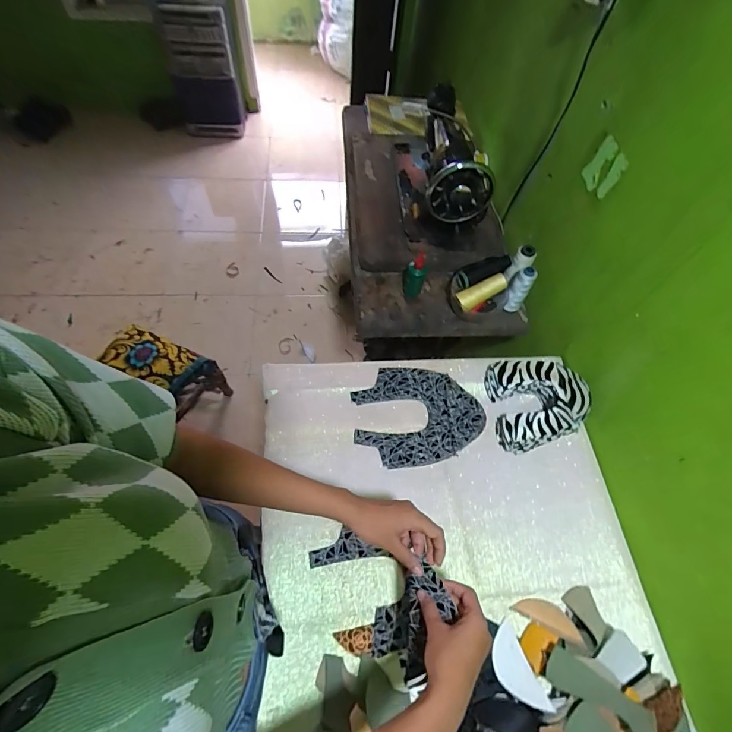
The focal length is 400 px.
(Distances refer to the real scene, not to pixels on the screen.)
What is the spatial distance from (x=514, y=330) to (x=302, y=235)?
1410 mm

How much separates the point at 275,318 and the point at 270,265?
32.9cm

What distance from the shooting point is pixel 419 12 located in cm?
176.7

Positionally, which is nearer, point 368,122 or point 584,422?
point 584,422

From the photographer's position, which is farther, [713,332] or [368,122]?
[368,122]

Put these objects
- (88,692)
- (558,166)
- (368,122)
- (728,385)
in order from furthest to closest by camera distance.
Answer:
(368,122)
(558,166)
(728,385)
(88,692)

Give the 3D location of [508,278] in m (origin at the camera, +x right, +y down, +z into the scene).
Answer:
(0.317, -0.194, 0.882)

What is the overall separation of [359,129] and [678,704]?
1470 mm

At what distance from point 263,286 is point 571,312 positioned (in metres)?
1.361

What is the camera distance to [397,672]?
1.808 feet

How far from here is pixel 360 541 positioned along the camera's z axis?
63.3 centimetres

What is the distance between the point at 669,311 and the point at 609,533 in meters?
0.373

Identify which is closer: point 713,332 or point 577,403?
point 713,332

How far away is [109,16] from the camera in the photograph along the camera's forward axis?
1.710m

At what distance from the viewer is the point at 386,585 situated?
60.7cm

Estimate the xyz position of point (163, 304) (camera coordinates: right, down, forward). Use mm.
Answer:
(-855, -260, 1671)

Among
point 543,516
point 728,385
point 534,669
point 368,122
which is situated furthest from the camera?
point 368,122

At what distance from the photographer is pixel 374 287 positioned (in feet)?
2.991

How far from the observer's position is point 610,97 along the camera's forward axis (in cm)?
68.2

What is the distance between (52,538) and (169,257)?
1859mm

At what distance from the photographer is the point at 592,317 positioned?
73.3 cm

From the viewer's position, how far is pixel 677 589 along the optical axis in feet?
1.825

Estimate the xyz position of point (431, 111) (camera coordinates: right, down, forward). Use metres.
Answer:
(0.156, -0.605, 0.940)
